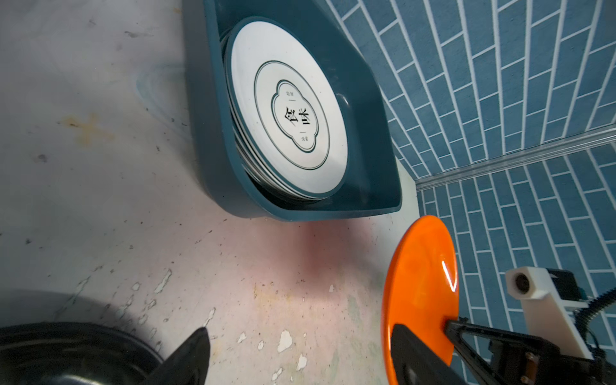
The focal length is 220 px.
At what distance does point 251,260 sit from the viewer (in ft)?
0.70

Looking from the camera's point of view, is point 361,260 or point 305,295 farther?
point 361,260

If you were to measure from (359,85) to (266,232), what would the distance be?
328 millimetres

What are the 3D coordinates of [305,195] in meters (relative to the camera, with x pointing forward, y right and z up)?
(0.212, 0.006, 0.013)

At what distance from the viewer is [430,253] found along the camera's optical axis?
194 mm

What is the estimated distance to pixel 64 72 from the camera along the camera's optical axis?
5.43 inches

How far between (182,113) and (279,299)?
19.1cm

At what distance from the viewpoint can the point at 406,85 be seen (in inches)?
19.52

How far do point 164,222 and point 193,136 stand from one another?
0.253 feet

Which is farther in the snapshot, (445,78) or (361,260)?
(445,78)

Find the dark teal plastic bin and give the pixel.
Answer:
(213, 133)

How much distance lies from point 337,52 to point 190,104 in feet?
0.82

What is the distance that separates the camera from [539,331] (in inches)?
8.24

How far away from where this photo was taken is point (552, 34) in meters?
0.39

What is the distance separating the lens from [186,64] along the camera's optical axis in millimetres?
201

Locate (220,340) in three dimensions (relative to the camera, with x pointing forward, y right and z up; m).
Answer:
(0.177, -0.065, -0.099)

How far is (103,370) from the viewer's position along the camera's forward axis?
0.11 metres

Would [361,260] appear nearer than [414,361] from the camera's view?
No
